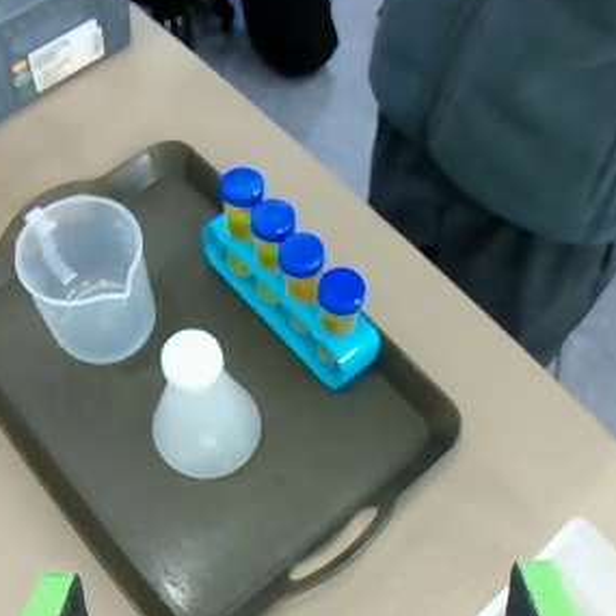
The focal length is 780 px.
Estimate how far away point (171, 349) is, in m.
0.49
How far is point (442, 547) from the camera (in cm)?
58.6
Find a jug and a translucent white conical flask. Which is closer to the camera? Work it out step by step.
Jug: at (81, 260), depth ≈ 63.8 cm
Translucent white conical flask: at (206, 429), depth ≈ 54.8 cm
Depths: 54.8 < 63.8
Closer to the camera: translucent white conical flask
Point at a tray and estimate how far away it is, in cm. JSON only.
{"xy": [202, 554], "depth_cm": 57.9}
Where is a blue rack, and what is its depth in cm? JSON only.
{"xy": [336, 359], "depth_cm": 59.5}
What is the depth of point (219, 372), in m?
0.49
